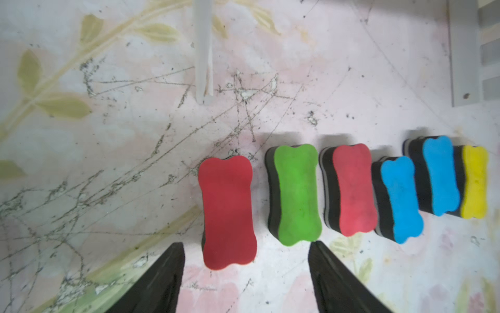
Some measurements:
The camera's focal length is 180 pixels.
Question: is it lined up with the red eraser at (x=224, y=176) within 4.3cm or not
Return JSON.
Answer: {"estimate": true}

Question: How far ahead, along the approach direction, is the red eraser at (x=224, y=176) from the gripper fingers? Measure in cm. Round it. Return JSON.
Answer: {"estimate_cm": 4}

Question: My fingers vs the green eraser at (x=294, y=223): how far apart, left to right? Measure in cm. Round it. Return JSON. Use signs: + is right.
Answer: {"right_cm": 4}

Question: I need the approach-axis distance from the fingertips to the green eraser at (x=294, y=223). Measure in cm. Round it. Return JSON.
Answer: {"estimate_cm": 3}

